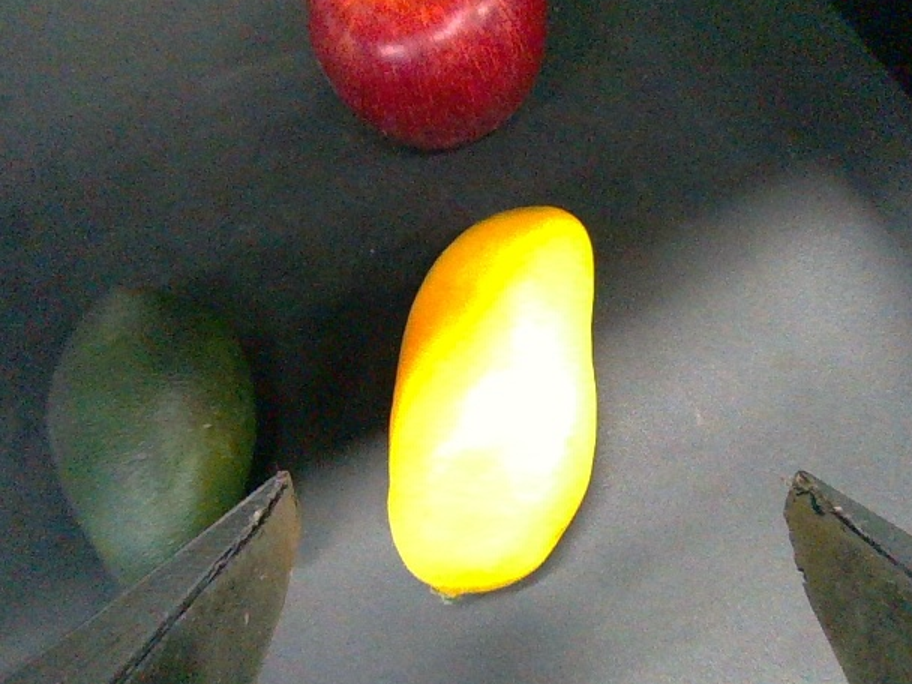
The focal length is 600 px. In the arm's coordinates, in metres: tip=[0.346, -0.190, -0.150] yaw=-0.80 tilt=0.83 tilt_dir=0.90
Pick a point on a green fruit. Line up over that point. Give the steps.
Green fruit: at (150, 429)
Where the gripper would land: (540, 505)
Error right in the picture ≈ -0.108 m
Error up in the picture ≈ 0.020 m
Picture right, in the arm's axes = (cos(yaw), sin(yaw)) = (cos(-0.80), sin(-0.80)) = (0.697, -0.717)
Picture up, in the arm's axes = (-sin(yaw), cos(yaw)) = (0.717, 0.697)
Move = error right * picture right + error up * picture up = -0.108 * (0.697, -0.717) + 0.020 * (0.717, 0.697) = (-0.061, 0.091) m
Goal = tip + move = (0.346, -0.190) + (-0.061, 0.091) = (0.285, -0.099) m
Distance to move = sqrt((-0.061)^2 + 0.091^2) = 0.110 m
Lined up before moving (within 0.02 m)? 0.110 >= 0.02, so no
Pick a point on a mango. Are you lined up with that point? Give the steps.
Mango: at (494, 405)
Where the gripper would land: (540, 505)
Error right in the picture ≈ -0.012 m
Error up in the picture ≈ 0.025 m
Picture right, in the arm's axes = (cos(yaw), sin(yaw)) = (cos(-0.80), sin(-0.80)) = (0.697, -0.717)
Picture up, in the arm's axes = (-sin(yaw), cos(yaw)) = (0.717, 0.697)
Move = error right * picture right + error up * picture up = -0.012 * (0.697, -0.717) + 0.025 * (0.717, 0.697) = (0.010, 0.026) m
Goal = tip + move = (0.346, -0.190) + (0.010, 0.026) = (0.356, -0.164) m
Distance to move = sqrt(0.010^2 + 0.026^2) = 0.028 m
Lined up (within 0.02 m)? 0.028 >= 0.02, so no
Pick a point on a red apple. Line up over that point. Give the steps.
Red apple: at (429, 53)
Where the gripper would land: (540, 505)
Error right in the picture ≈ -0.029 m
Error up in the picture ≈ 0.127 m
Picture right, in the arm's axes = (cos(yaw), sin(yaw)) = (cos(-0.80), sin(-0.80)) = (0.697, -0.717)
Picture up, in the arm's axes = (-sin(yaw), cos(yaw)) = (0.717, 0.697)
Move = error right * picture right + error up * picture up = -0.029 * (0.697, -0.717) + 0.127 * (0.717, 0.697) = (0.071, 0.109) m
Goal = tip + move = (0.346, -0.190) + (0.071, 0.109) = (0.417, -0.081) m
Distance to move = sqrt(0.071^2 + 0.109^2) = 0.130 m
Lined up before moving (within 0.02 m)? 0.130 >= 0.02, so no
